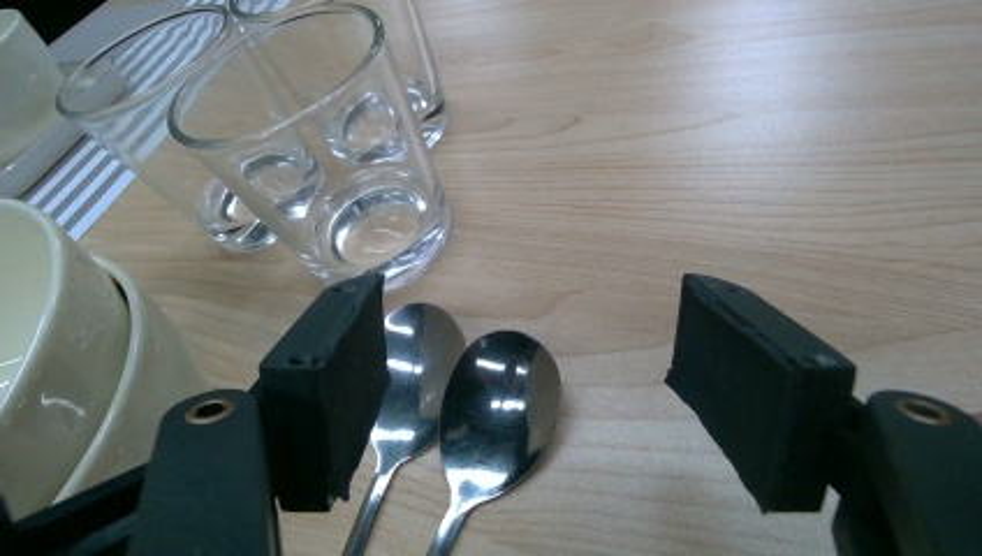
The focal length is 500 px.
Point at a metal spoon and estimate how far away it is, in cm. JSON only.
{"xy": [499, 415], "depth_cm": 14.4}
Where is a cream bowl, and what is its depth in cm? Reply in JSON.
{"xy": [63, 306], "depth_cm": 11.2}
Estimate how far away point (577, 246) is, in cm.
19.2
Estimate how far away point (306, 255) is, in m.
0.189
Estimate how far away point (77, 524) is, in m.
0.061
